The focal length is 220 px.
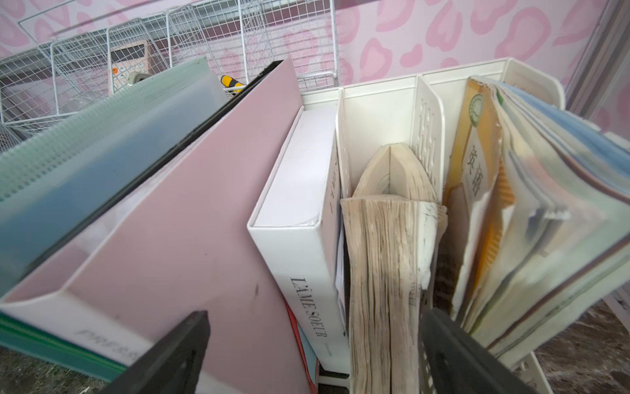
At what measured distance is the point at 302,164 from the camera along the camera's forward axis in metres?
0.165

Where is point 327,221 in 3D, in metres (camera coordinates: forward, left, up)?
(0.137, -0.008, -0.014)

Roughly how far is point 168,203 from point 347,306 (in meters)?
0.155

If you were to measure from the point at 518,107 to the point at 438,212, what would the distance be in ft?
0.296

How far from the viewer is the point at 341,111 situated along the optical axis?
8.82 inches

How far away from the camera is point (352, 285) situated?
18.0 cm

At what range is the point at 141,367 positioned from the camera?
0.208ft

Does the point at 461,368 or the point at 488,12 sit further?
the point at 488,12

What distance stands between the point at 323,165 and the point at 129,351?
5.11 inches

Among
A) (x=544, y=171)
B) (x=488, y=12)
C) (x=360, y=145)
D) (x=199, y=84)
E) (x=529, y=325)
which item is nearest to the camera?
(x=544, y=171)

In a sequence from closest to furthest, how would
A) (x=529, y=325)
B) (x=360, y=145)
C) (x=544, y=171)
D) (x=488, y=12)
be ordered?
(x=544, y=171), (x=529, y=325), (x=360, y=145), (x=488, y=12)

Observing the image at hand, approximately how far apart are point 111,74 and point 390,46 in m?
0.494

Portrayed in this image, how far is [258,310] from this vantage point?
0.145 m

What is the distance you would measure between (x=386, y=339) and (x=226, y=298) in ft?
0.429

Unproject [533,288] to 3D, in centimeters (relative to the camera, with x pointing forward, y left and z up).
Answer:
(12.9, -12.7, -5.0)

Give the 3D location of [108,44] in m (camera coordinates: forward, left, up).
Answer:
(0.384, 0.364, 0.250)

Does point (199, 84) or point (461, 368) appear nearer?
point (461, 368)

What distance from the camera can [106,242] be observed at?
0.215 feet

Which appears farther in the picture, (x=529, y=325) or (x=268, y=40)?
(x=268, y=40)

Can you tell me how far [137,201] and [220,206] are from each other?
0.130 ft

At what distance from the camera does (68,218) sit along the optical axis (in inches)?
4.68

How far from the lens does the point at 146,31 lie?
373mm

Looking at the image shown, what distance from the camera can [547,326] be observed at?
0.501 ft
